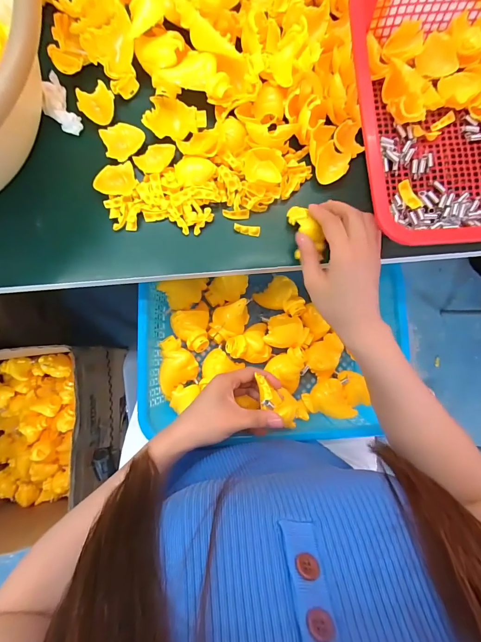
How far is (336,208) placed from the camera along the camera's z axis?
13.35 inches

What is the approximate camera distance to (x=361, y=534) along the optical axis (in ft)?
0.615

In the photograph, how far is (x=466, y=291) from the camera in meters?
1.184

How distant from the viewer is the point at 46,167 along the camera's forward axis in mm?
364

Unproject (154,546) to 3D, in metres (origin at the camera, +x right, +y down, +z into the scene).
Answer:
(-0.049, 0.128, 0.184)

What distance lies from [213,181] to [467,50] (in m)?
0.320

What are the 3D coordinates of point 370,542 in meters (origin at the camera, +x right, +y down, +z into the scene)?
(0.073, 0.125, 0.184)

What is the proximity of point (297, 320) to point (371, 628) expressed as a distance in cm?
35.0

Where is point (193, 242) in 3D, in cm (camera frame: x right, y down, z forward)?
(-7.5, -12.4, 51.4)

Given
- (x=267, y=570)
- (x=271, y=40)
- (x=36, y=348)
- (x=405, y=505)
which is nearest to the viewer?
(x=267, y=570)

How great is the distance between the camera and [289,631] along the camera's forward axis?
0.150m

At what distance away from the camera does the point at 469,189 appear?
0.380 metres

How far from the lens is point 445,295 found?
117.1cm

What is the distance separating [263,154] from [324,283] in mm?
161

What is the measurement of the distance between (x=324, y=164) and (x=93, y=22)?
0.926 feet

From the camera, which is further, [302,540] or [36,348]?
[36,348]

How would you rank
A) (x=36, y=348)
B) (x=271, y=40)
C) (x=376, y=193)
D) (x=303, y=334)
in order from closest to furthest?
1. (x=376, y=193)
2. (x=271, y=40)
3. (x=303, y=334)
4. (x=36, y=348)

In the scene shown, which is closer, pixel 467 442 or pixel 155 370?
pixel 467 442

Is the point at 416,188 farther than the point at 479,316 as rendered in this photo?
No

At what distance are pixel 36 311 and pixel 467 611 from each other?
104.4cm

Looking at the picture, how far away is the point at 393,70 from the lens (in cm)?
36.3

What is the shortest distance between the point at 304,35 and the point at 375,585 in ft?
1.472

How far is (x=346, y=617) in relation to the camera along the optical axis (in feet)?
0.508
